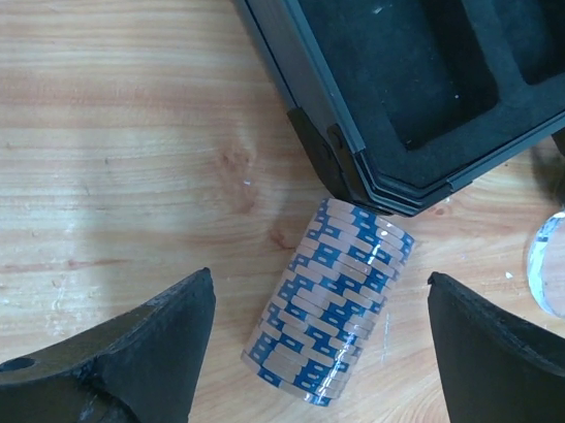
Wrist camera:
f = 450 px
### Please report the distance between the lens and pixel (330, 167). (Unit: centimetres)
I'd say 15.8 cm.

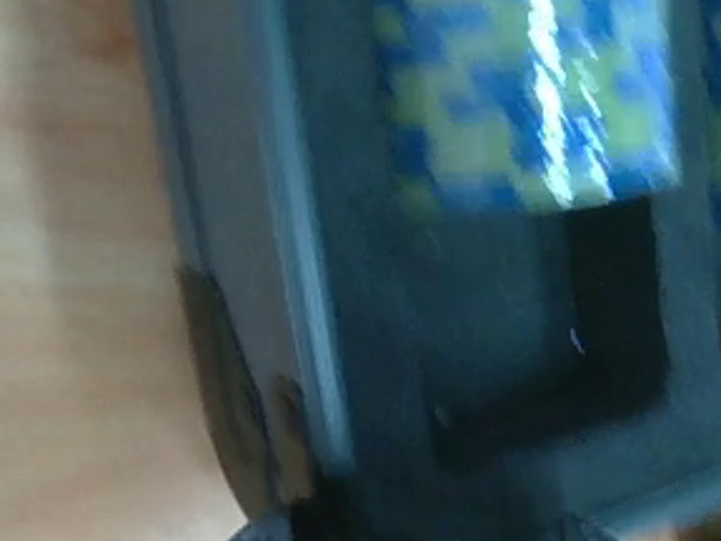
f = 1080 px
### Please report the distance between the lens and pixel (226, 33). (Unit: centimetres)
I'd say 13.1 cm.

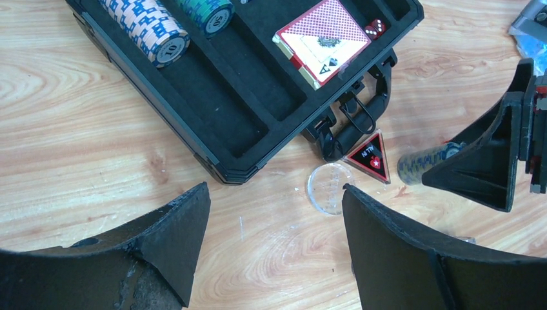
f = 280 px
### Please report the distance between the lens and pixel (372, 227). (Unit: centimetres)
I'd say 10.4 cm.

